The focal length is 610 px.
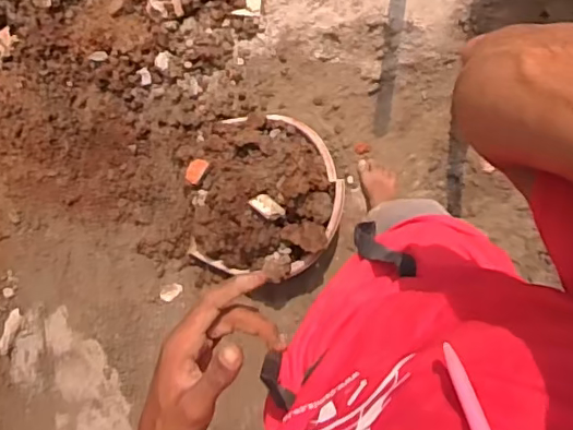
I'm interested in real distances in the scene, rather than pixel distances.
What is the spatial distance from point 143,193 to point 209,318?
138.0 centimetres

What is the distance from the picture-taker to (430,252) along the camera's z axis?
24.73 inches

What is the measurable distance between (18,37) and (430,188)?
1347 millimetres

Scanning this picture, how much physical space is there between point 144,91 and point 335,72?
0.550 metres

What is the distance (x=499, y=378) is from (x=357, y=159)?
1.389m

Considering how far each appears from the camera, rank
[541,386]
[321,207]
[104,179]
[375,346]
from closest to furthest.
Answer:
1. [541,386]
2. [375,346]
3. [321,207]
4. [104,179]

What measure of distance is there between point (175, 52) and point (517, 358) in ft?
5.019

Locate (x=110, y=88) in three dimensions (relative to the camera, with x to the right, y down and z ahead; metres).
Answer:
(-0.509, -0.365, 1.779)

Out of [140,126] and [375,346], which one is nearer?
[375,346]

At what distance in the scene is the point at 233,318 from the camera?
1.650 feet

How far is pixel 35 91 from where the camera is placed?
75.88 inches

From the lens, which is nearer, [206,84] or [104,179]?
[206,84]

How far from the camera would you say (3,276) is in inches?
72.97

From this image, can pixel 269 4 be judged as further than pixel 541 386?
Yes

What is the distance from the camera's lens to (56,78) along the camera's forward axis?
1877 mm

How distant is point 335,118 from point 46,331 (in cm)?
101.0

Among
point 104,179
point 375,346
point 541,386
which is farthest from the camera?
point 104,179

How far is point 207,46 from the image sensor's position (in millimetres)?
1673

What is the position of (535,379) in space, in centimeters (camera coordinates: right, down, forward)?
(11.7, 7.7, 28.3)

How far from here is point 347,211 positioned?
5.395 feet

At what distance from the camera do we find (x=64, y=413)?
1770 millimetres

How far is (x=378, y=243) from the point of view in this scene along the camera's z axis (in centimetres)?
68.0

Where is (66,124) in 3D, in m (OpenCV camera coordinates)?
(-0.671, -0.274, 1.875)
